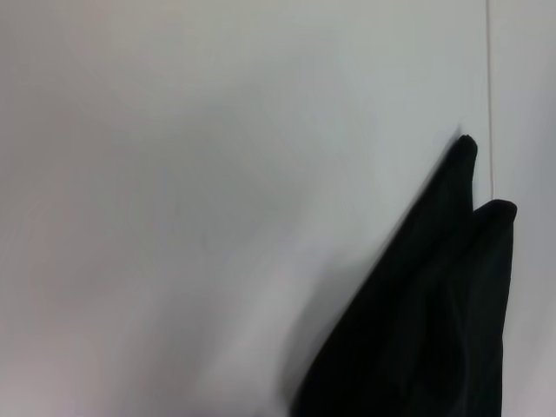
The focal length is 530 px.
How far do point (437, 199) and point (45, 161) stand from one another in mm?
210

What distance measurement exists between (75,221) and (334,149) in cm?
10.6

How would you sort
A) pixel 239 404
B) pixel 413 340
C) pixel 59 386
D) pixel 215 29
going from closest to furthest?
pixel 59 386
pixel 215 29
pixel 239 404
pixel 413 340

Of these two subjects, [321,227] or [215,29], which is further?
[321,227]

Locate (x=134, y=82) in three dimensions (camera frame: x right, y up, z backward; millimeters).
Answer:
(-30, 28, -116)

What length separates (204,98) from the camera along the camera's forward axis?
134 millimetres

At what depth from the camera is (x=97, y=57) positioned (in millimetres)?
108

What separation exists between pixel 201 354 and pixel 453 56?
21.0 cm

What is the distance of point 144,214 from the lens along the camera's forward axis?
0.123 meters

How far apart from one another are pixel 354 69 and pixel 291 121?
0.044 meters

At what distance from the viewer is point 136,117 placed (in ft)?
0.387

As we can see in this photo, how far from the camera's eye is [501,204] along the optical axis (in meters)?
0.312

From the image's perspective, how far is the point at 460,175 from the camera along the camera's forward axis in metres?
0.287

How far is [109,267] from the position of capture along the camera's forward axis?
0.117 meters

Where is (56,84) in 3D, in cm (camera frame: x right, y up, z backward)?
(-4.1, 2.4, -10.2)

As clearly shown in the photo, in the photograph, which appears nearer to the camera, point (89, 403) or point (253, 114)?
point (89, 403)

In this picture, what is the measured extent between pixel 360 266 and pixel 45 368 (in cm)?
14.0

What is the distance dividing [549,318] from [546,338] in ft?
0.090

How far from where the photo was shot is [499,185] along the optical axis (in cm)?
38.4

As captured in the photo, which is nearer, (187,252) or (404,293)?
(187,252)

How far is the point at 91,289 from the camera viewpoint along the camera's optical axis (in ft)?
0.374

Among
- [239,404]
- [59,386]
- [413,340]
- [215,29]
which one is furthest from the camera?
[413,340]

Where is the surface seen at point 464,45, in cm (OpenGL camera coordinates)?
(10.3, 8.9, -28.6)
